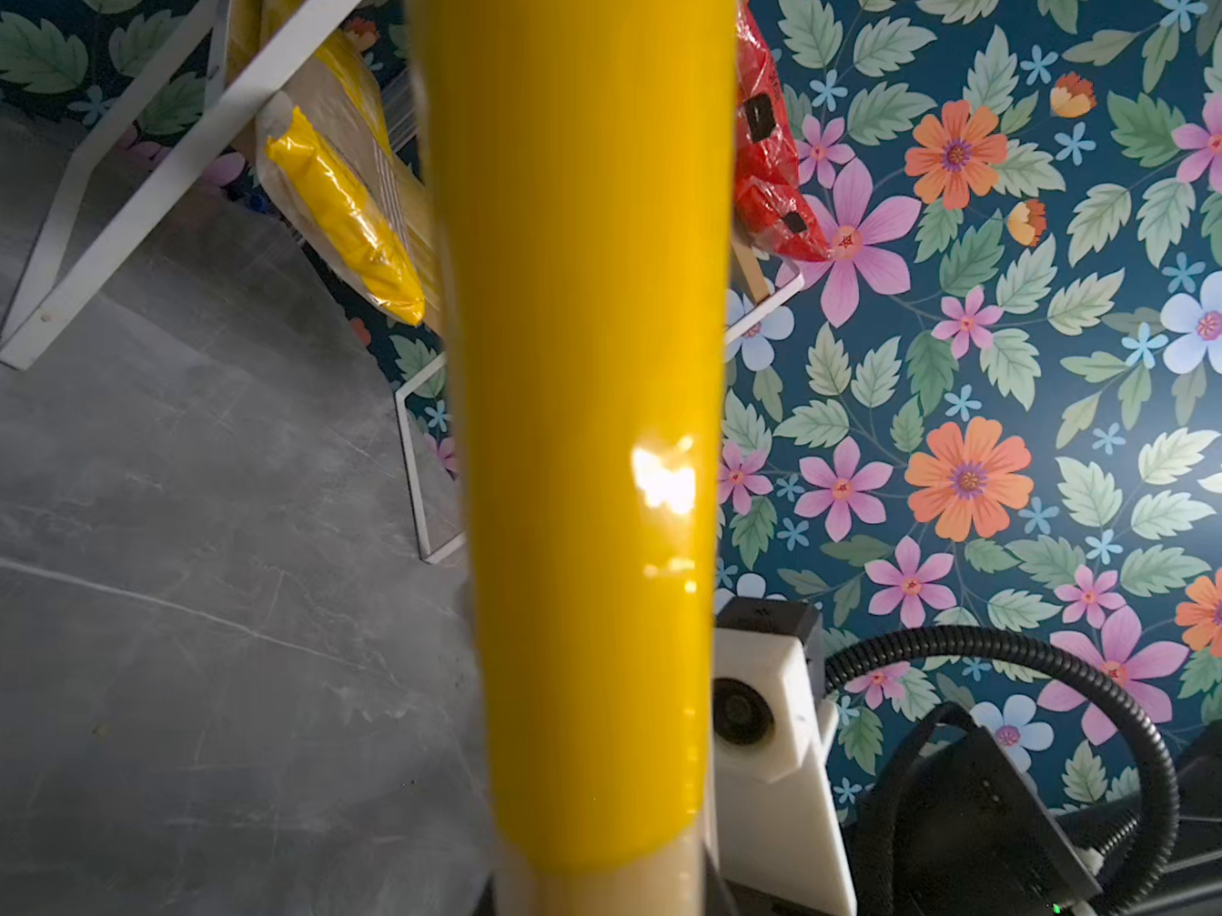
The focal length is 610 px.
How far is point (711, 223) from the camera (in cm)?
4.5
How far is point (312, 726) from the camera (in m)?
0.328
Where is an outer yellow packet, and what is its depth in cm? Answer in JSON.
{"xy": [348, 222], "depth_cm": 24.8}
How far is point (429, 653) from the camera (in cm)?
44.9
